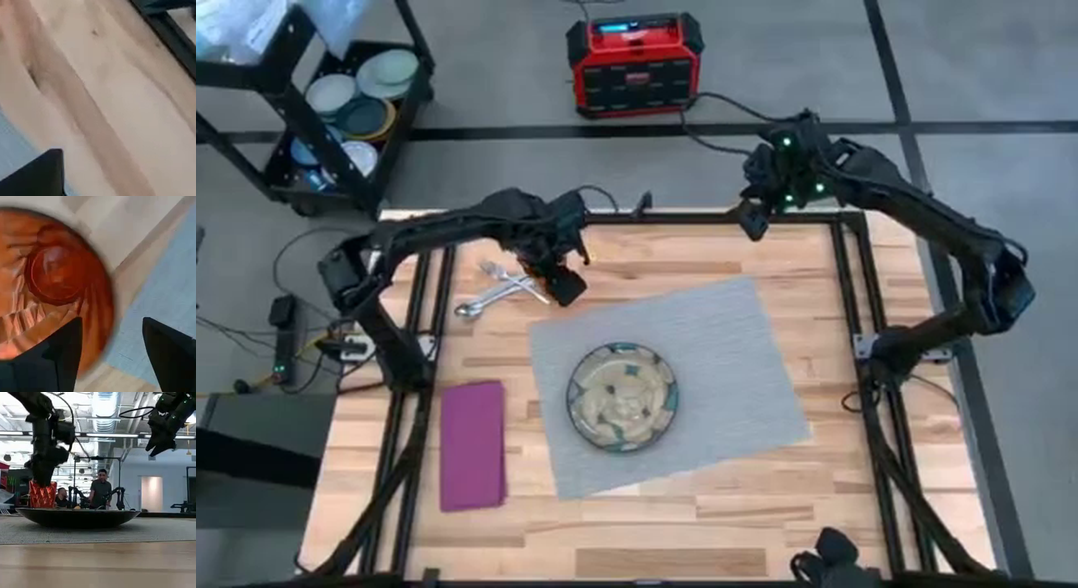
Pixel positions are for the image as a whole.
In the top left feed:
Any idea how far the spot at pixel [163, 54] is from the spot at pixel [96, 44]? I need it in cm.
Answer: 8cm
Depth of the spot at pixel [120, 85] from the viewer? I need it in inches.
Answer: 15in
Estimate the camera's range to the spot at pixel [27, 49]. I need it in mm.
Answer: 411mm
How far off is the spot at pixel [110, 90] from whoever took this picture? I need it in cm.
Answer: 37cm
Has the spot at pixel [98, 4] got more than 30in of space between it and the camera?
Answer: no
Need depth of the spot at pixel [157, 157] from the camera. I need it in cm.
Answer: 34cm
